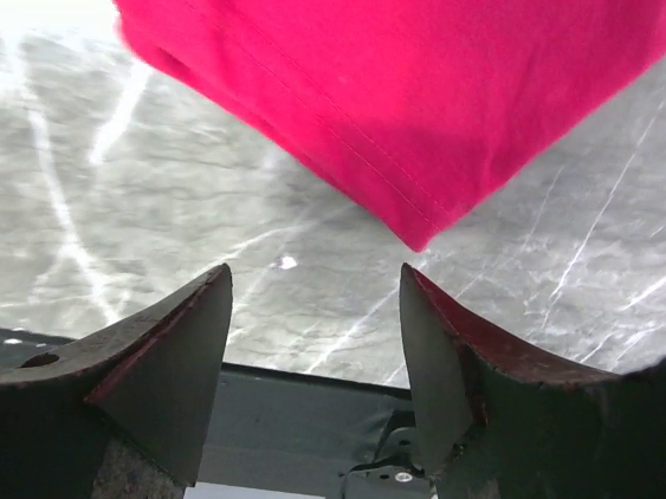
L/R of the magenta cloth located at (413, 67) w.r.t. gripper = right
